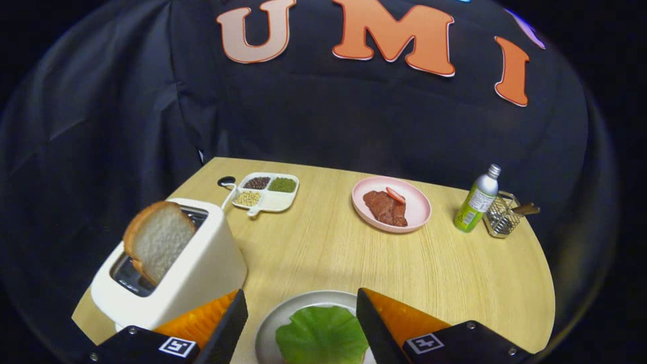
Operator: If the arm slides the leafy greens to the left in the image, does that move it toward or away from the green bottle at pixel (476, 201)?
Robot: away from
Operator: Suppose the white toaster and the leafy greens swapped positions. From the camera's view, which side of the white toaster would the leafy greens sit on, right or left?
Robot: left
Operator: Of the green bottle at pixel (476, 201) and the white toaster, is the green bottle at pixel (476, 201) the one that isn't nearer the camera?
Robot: yes
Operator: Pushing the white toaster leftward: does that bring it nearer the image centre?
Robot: no
